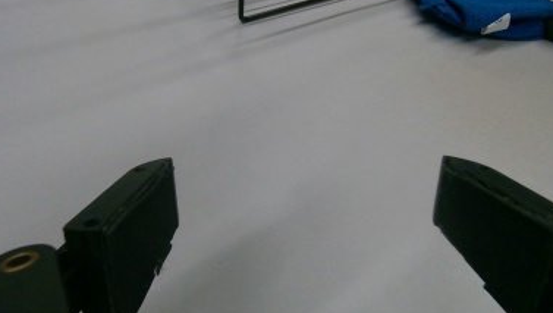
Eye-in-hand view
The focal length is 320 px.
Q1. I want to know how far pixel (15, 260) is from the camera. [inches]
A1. approx. 2.4 in

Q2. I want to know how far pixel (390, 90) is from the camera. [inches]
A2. approx. 8.9 in

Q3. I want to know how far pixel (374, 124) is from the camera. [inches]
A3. approx. 8.0 in

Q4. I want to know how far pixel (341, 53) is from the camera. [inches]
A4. approx. 9.7 in

